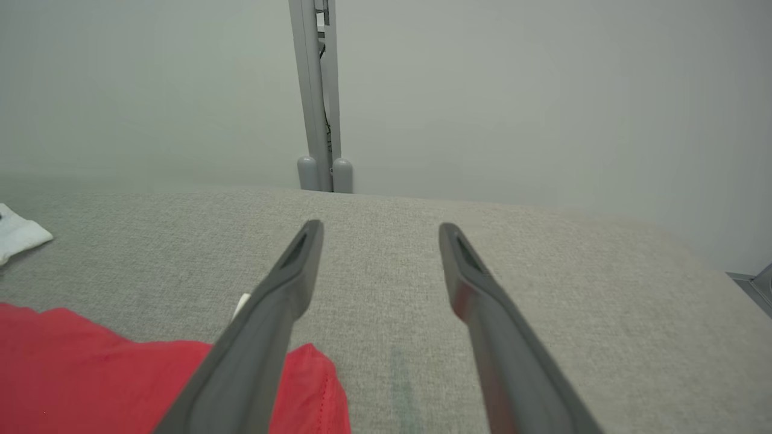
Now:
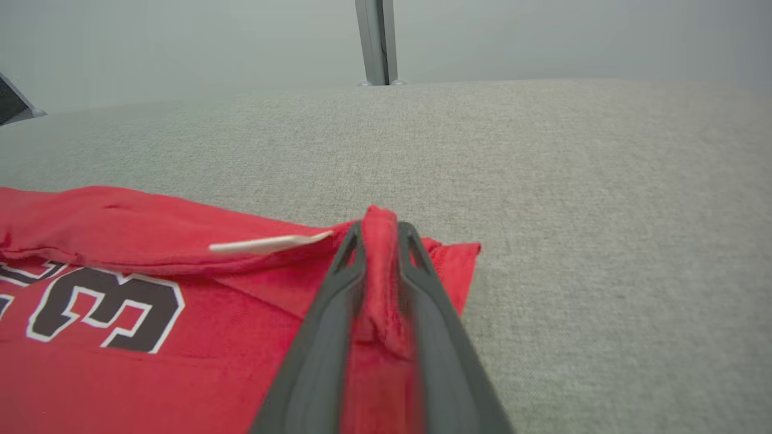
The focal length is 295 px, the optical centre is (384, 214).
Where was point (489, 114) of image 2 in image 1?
[410, 272]
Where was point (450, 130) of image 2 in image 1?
[362, 300]
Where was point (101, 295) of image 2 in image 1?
out of view
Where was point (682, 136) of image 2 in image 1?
[604, 324]
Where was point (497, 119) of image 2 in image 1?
[417, 283]
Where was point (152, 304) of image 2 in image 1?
out of view
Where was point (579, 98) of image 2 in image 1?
[506, 251]
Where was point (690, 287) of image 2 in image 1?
out of view
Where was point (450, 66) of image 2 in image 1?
[395, 151]
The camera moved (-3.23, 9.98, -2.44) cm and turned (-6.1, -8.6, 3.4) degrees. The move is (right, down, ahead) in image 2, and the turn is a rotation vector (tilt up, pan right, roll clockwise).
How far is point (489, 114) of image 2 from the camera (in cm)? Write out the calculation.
In image 1: (410, 272)
Lens distortion: small
Without the rotation = (410, 272) rotated by (6.1, 8.6, -3.4) degrees = (457, 238)
Shift in y = 238 - 114 = 124 px
Pixels from centre = 238 - 214 = 24 px
Depth = (focal length · move down - pixels from centre · move ahead) / shift = (295 · 9.98 - 24 · (-2.44)) / 124 = (2944.1 - (-58.56)) / 124 = 3002.66 / 124 = 24.2 cm
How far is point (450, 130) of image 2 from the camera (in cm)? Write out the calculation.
In image 1: (362, 300)
Lens distortion: small
Without the rotation = (362, 300) rotated by (6.1, 8.6, -3.4) degrees = (410, 267)
Shift in y = 267 - 130 = 137 px
Pixels from centre = 267 - 214 = 53 px
Depth = (focal length · move down - pixels from centre · move ahead) / shift = (295 · 9.98 - 53 · (-2.44)) / 137 = (2944.1 - (-129.32)) / 137 = 3073.42 / 137 = 22.4 cm
